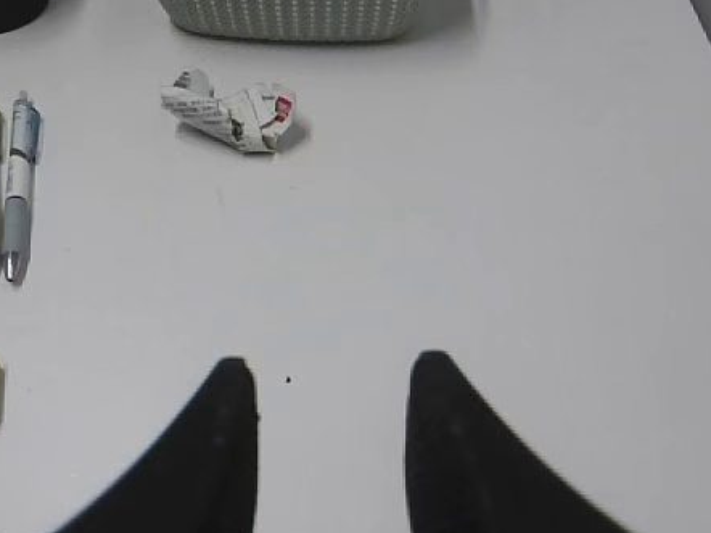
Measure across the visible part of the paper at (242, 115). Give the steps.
Real size ≈ 7.4 cm
Endpoints: (161, 101), (292, 124)
Size in pixels = sqrt((292 - 161)^2 + (124 - 101)^2) = 133 px
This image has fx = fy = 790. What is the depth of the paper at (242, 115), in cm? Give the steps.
Distance = focal length * real size / size in pixels = 790 * 7.4 / 133 = 44.0 cm
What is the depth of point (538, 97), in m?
0.484
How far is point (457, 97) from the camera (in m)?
0.483
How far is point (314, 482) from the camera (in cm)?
33.6
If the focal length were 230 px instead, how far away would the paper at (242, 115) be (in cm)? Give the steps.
Distance = focal length * real size / size in pixels = 230 * 7.4 / 133 = 12.8 cm
